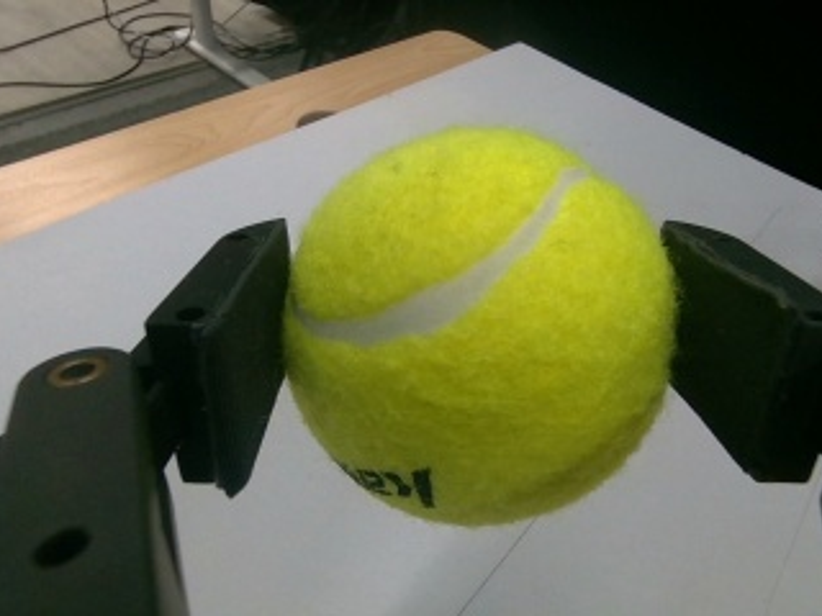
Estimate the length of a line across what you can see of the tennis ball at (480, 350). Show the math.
Physical size ≈ 5.5 cm
Opposite edges: (480, 129), (480, 524)
Size in the image = 524 − 129 = 395 px
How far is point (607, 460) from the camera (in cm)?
7.6
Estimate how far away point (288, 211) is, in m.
0.350
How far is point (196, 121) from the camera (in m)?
0.443
